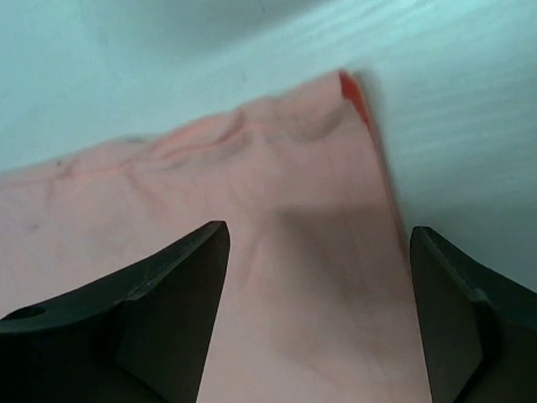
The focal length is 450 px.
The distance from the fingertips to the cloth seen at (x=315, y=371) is 7.3 centimeters.
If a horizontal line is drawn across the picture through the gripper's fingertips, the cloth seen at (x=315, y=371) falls below it.
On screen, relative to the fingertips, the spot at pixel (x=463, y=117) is higher.
